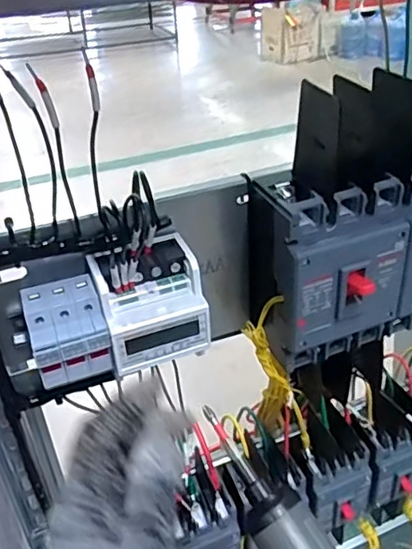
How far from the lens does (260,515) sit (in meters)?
0.305

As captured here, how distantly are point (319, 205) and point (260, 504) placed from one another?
211 millimetres

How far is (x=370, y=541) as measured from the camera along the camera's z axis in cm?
72.7

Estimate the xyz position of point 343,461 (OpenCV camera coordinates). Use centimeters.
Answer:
(15.6, 21.1, 62.4)

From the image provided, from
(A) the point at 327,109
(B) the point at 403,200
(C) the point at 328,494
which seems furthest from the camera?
(C) the point at 328,494

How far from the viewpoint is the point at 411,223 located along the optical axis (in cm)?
43.3

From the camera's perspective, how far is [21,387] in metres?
0.464

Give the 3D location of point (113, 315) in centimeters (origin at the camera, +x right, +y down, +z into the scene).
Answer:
(-6.7, 2.9, 39.7)

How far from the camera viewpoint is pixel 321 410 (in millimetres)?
618

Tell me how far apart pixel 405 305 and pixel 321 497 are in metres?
0.264

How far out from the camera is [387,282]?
0.456 meters

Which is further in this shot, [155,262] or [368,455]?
[368,455]

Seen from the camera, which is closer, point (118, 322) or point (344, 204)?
point (118, 322)

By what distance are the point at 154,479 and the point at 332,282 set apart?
0.224 meters

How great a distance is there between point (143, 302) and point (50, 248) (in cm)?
8.0

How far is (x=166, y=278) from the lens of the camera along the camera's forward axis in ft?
1.361

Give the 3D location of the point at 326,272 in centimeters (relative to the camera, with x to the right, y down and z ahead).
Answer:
(9.5, -0.2, 42.4)

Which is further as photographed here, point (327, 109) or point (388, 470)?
point (388, 470)

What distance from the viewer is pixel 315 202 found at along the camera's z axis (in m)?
0.407

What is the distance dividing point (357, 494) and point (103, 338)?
1.339 ft

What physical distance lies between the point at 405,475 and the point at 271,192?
42.7cm

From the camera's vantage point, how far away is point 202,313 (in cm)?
41.1

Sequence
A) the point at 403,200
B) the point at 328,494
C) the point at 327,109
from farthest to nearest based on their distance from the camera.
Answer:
the point at 328,494 > the point at 403,200 > the point at 327,109
